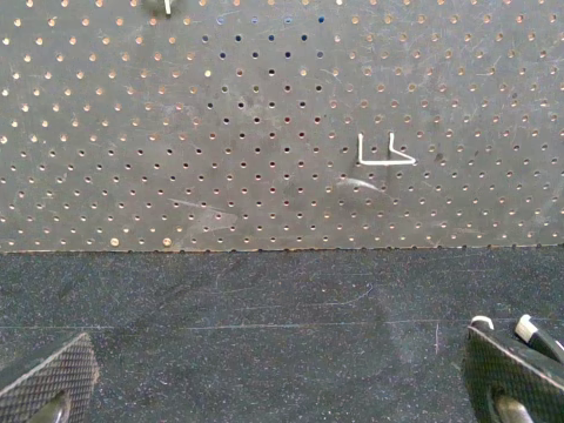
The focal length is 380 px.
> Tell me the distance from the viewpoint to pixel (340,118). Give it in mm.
around 329 millimeters
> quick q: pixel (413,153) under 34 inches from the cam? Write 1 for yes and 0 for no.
1
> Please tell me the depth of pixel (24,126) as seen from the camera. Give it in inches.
around 13 inches
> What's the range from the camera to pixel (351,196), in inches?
around 14 inches
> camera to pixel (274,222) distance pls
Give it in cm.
around 37 centimeters
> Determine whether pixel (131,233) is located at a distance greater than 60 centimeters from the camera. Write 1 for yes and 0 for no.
0
